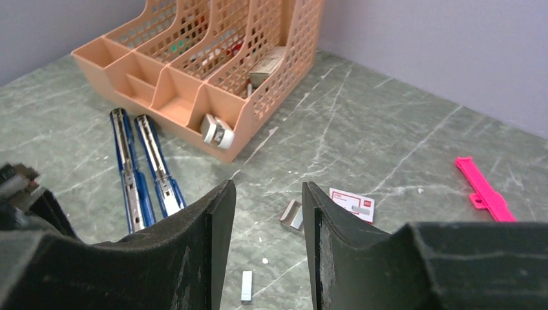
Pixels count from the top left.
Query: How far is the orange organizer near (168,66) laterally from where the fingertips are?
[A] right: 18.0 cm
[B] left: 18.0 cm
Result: B
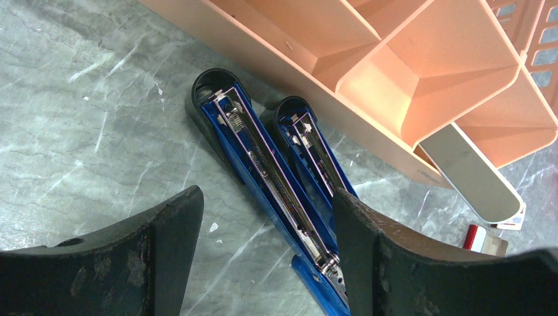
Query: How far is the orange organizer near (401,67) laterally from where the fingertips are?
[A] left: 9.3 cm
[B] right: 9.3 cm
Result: B
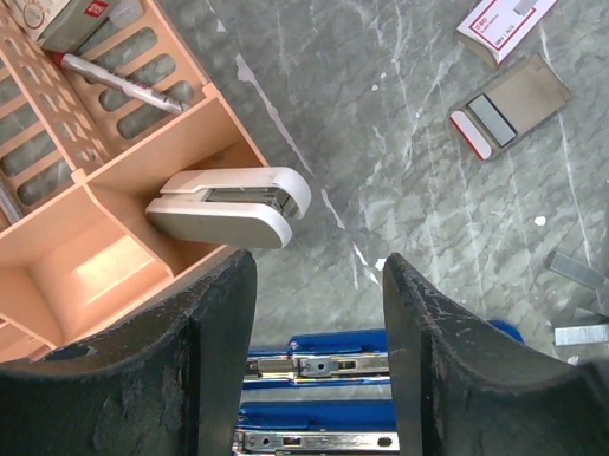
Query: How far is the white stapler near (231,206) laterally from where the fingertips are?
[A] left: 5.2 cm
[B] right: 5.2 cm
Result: A
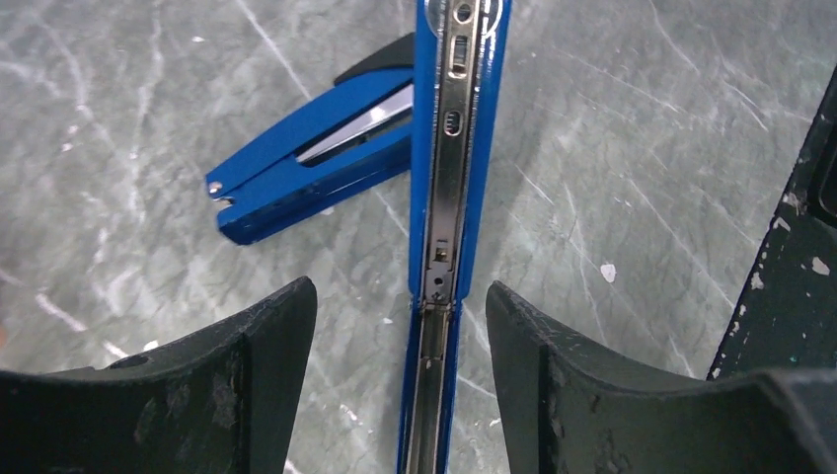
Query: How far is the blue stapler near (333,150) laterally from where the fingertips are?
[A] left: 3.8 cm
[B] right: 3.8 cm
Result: A
